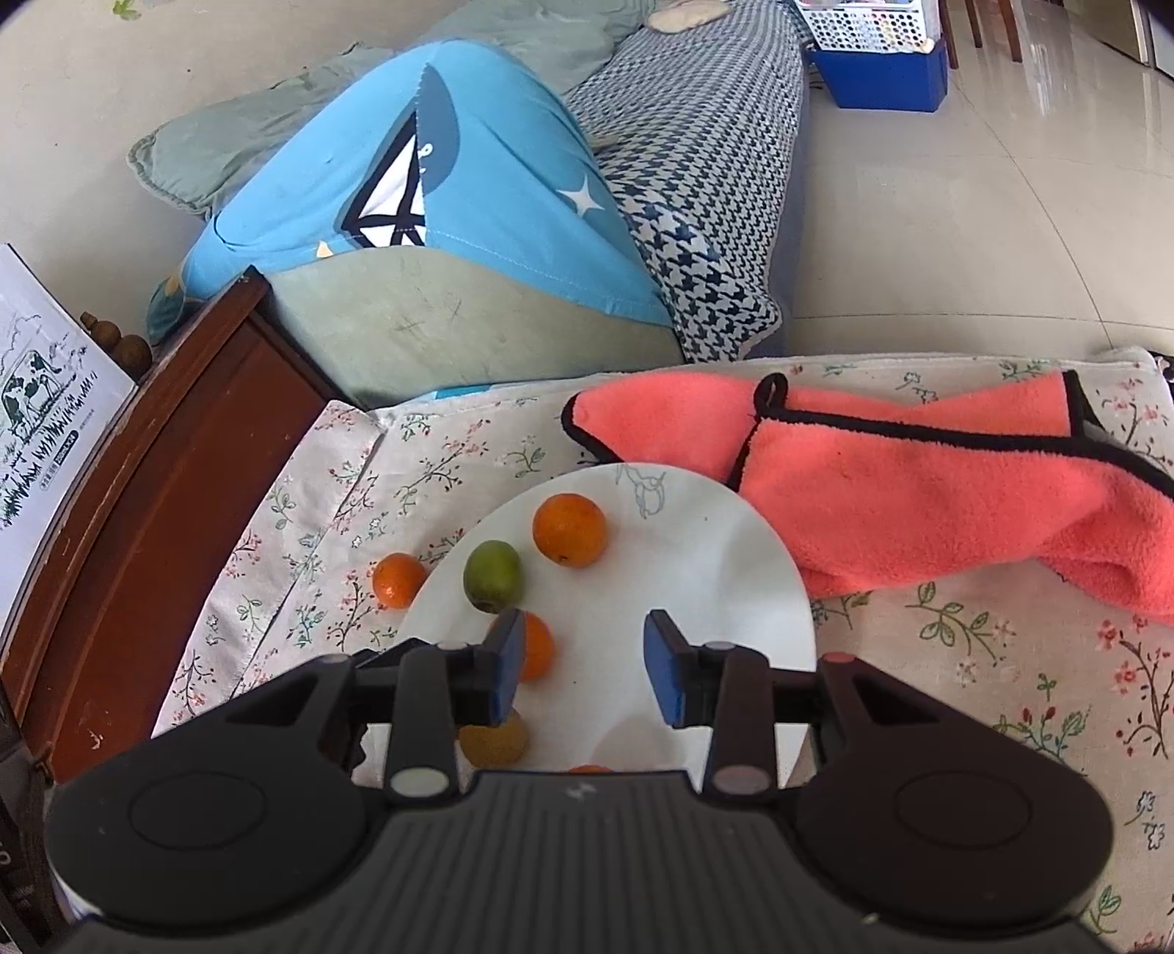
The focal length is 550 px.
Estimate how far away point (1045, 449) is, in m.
0.13
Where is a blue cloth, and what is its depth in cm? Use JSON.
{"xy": [450, 150], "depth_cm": 24.4}
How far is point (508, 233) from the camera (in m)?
0.28
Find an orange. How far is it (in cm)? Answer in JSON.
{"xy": [569, 528], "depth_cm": 23.0}
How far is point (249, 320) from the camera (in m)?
0.40
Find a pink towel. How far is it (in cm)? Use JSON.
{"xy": [874, 501], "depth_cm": 17.6}
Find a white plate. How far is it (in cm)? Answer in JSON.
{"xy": [690, 551], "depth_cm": 21.8}
